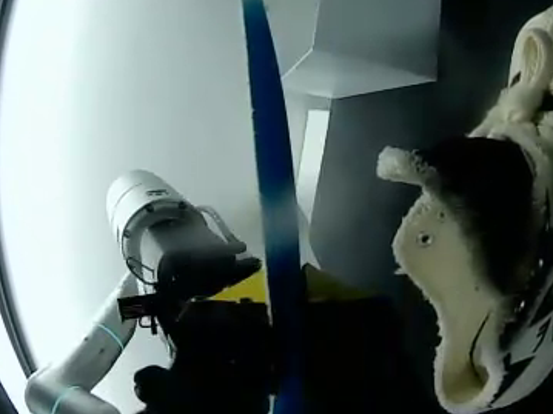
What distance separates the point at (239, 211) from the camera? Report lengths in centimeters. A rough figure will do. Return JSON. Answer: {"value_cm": 162}
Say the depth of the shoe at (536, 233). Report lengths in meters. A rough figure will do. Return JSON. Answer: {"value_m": 0.09}
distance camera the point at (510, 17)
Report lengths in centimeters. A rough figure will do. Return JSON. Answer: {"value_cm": 18}
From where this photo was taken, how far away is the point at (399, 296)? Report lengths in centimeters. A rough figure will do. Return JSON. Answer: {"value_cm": 34}
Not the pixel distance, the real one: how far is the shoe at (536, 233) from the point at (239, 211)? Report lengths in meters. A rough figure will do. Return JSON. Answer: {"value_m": 1.55}
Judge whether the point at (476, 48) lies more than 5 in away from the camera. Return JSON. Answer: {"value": true}
